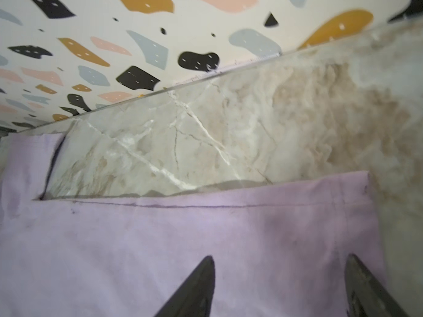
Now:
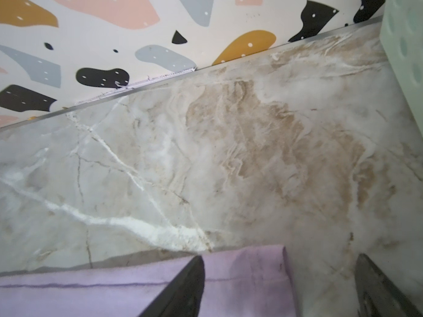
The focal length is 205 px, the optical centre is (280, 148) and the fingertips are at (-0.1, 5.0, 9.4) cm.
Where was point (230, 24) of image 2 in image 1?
[325, 4]
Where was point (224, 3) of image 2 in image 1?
out of view
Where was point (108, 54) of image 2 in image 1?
[207, 38]
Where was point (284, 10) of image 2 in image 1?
out of view
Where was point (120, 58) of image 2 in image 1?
[216, 42]
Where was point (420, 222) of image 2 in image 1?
out of view
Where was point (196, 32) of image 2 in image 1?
[289, 13]
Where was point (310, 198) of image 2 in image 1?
[416, 198]
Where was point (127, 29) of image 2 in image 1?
[227, 12]
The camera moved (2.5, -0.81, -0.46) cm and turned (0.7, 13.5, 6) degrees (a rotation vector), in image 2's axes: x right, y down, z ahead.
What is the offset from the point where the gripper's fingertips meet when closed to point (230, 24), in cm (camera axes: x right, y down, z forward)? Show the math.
In image 1: (325, 4)
Lens distortion: small
With the camera's turn undone = (325, 4) rotated by (-0.7, -13.5, -6) degrees = (261, 8)
Shift in x = 261 - 230 = 31 px
Pixels from centre = 261 - 280 = -19 px
Depth = (focal length * move right - pixels from centre * move ahead) / shift = (205 * 2.5 - (-19) * (-0.46)) / 31 = (512.5 - 8.74) / 31 = 503.76 / 31 = 16.3 cm
Right of the camera ~ -4.0 cm
Down from the camera ~ -9.3 cm
From the fingertips = (right, down, depth) - fingertips = (-4.0, -9.3, 16.3) - (-0.1, 5.0, 9.4) = (-3.9, -14.3, 6.9) cm
Between the fingers? no
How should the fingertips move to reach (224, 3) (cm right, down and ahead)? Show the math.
In image 1: out of view, so can't triangulate
Depth ~ 13.9 cm
Right of the camera ~ -3.8 cm
Down from the camera ~ -9.2 cm
From the fingertips = (right, down, depth) - fingertips = (-3.8, -9.2, 13.9) - (-0.1, 5.0, 9.4) = (-3.7, -14.2, 4.5) cm
Between the fingers? no
